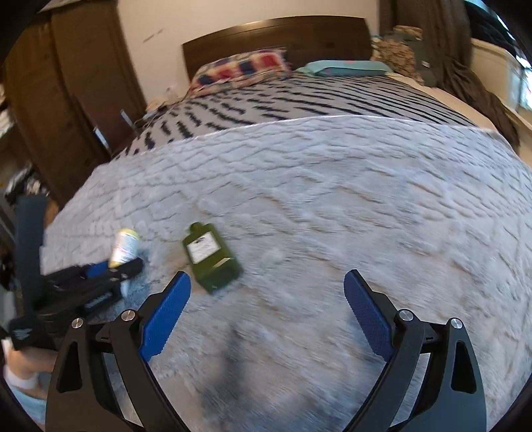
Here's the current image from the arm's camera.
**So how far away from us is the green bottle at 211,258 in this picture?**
about 0.171 m

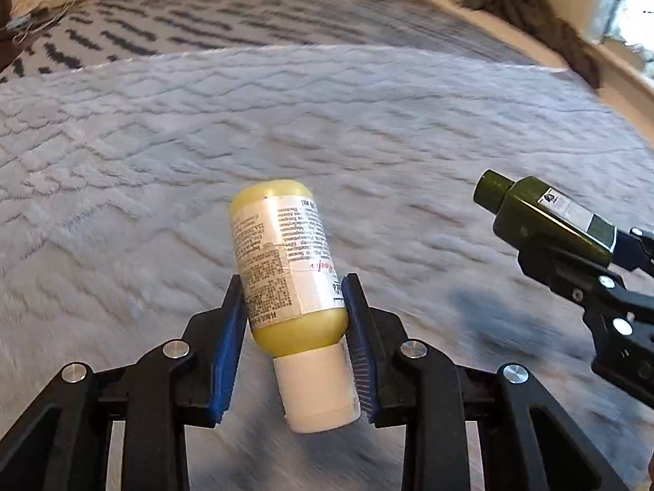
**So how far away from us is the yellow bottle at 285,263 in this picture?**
about 0.100 m

